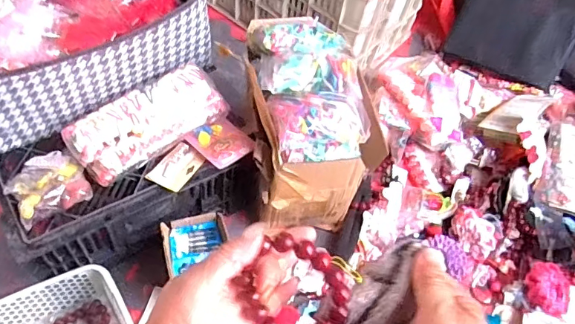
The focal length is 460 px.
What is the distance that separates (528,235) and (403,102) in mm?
358

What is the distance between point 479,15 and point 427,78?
257 mm

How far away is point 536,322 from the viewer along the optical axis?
0.81 metres

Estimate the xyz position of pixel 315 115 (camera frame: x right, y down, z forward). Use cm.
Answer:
(4.1, -6.8, 68.2)

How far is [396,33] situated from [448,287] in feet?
3.17

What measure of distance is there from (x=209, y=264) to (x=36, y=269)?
51.2 cm

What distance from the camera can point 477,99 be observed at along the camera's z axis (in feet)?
3.50

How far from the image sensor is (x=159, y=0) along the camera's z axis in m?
0.71

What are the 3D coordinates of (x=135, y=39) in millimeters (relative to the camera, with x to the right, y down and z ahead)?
(-212, -172, 648)

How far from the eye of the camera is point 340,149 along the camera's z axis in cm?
71.7

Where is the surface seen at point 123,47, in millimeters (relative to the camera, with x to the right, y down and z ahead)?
(-228, -159, 646)

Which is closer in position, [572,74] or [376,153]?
[376,153]

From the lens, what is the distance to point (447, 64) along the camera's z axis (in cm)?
121.4

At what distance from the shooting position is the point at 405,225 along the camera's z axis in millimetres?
895

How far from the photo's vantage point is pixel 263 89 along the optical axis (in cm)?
67.6

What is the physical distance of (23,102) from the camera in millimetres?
624

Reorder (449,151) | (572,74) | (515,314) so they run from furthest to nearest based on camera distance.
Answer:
(572,74) > (449,151) > (515,314)

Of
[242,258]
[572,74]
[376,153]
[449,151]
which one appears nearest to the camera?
[242,258]

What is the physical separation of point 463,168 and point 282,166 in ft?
1.69

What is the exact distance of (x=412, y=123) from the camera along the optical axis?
100.4 cm

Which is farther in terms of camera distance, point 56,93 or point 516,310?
point 516,310

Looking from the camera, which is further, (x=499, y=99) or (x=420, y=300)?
(x=499, y=99)

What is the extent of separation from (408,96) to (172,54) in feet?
1.74
